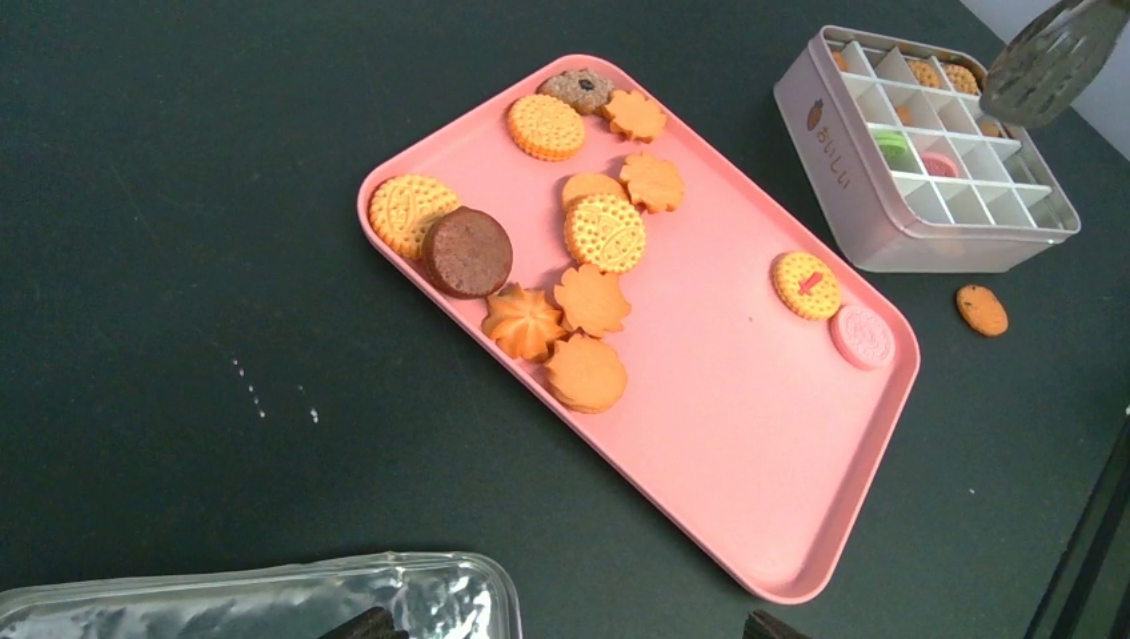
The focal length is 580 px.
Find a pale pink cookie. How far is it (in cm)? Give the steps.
Pixel: (861, 332)
Edge pixels: (842, 307), (882, 366)
Size in pixels = √((882 - 842)² + (366 - 307)²) = 71 px
True size ≈ 4.4 cm
Distance = focal length × true size / size in pixels = 580 × 4.4 / 71 = 35.9 cm
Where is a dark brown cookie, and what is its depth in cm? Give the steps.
Pixel: (468, 252)
Edge pixels: (445, 215), (489, 293)
Size in pixels = √((489 - 445)² + (293 - 215)²) = 90 px
True size ≈ 4.2 cm
Distance = focal length × true size / size in pixels = 580 × 4.2 / 90 = 27.1 cm
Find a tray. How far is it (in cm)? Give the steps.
Pixel: (742, 433)
Edge pixels: (459, 117), (865, 489)
Size in pixels = √((865 - 459)² + (489 - 117)²) = 551 px
True size ≈ 30.5 cm
Distance = focal length × true size / size in pixels = 580 × 30.5 / 551 = 32.1 cm
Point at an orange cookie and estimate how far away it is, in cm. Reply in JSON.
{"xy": [594, 305], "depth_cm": 29.9}
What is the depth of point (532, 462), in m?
0.269
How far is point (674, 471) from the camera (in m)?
0.288
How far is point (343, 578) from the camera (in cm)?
22.1
